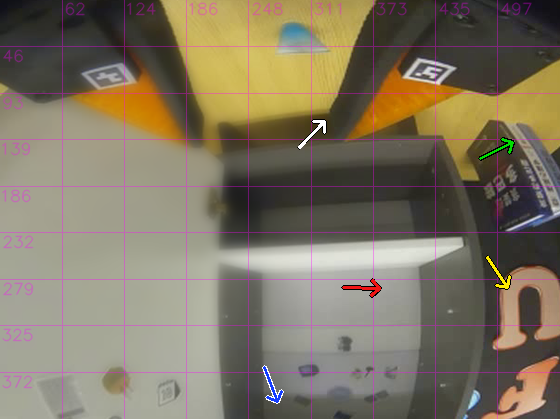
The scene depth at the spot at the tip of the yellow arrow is 71.6 centimeters.
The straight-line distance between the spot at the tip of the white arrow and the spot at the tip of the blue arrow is 74.3 centimeters.
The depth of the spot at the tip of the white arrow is 55.3 centimeters.
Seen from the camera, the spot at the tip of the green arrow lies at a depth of 47.7 centimeters.
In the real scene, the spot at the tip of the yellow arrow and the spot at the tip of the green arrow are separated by 54.2 centimeters, point to point.
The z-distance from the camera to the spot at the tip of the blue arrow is 60.9 centimeters.
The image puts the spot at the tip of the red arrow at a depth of 65.6 centimeters.
